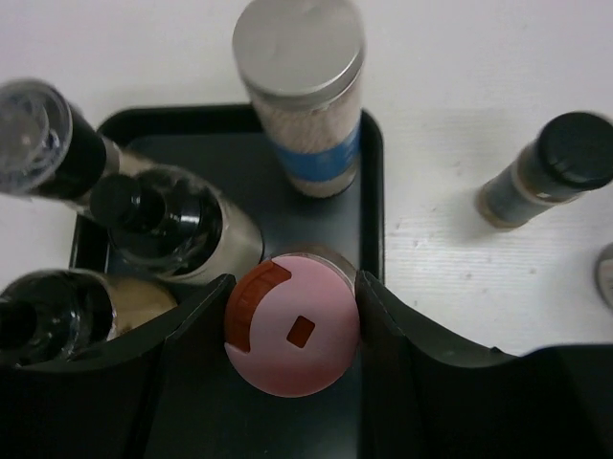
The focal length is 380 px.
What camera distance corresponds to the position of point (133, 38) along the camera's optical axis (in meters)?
0.354

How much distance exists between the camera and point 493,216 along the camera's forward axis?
0.883 feet

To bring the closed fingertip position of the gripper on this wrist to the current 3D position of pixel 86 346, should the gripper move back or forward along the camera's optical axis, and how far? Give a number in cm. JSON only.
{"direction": "forward", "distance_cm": 4.7}

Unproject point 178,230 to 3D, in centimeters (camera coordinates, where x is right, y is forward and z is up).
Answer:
(-6.5, 18.8, 0.1)

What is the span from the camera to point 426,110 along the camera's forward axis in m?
0.307

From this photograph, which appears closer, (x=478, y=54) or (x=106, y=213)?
(x=106, y=213)

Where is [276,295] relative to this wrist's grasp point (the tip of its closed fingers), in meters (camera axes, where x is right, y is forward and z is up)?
(-0.006, -0.024, -0.001)

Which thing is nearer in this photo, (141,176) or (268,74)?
(268,74)

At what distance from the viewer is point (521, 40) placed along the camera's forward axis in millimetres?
310

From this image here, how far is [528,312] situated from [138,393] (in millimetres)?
276

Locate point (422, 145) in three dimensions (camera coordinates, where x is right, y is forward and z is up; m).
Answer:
(0.092, 0.301, 0.070)

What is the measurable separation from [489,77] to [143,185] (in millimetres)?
283

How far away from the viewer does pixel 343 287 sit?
127 mm

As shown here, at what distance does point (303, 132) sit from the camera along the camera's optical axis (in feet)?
0.623

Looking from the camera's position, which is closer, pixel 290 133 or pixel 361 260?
pixel 290 133

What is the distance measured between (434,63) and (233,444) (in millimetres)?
340

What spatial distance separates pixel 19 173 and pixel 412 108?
27.0 centimetres

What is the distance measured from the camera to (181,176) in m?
0.198

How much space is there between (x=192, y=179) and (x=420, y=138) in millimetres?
189

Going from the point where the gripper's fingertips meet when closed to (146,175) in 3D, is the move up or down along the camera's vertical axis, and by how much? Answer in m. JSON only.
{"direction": "up", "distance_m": 0.049}

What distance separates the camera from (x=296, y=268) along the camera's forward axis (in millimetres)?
128

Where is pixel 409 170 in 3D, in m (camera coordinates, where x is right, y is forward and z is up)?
(0.080, 0.298, 0.049)

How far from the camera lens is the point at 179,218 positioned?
0.188 meters

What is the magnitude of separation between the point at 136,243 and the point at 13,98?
0.100 metres

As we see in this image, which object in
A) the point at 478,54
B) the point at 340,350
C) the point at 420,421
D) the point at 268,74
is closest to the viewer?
the point at 420,421

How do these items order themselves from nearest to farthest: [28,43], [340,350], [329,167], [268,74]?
[340,350], [268,74], [329,167], [28,43]

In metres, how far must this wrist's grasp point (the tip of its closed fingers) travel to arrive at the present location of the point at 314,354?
0.034
